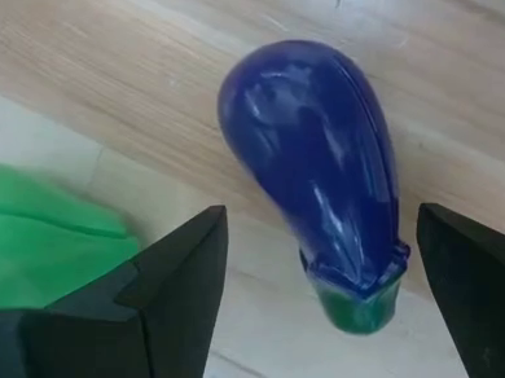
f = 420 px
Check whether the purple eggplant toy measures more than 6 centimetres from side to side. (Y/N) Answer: N
